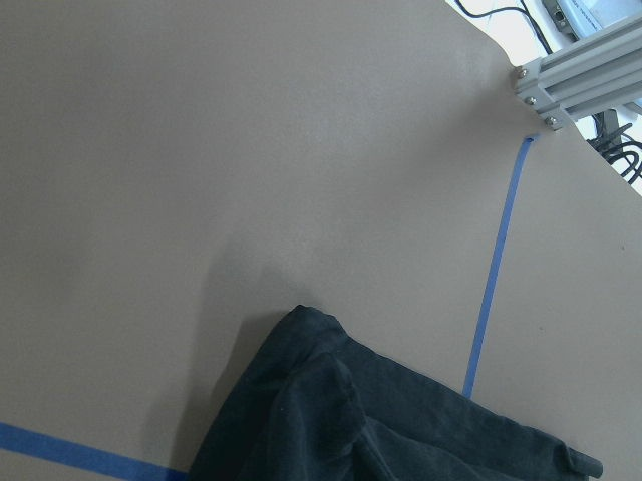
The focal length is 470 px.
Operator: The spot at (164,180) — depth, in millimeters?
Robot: Looks like 254 mm.
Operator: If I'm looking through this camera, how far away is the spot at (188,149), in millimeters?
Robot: I'd say 263 mm.
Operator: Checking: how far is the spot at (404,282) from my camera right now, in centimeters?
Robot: The spot at (404,282) sits about 33.4 cm away.
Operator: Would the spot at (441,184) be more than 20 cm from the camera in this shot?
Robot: yes
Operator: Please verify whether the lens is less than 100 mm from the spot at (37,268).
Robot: no
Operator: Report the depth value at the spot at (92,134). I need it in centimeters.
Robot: That's 23.8 cm.
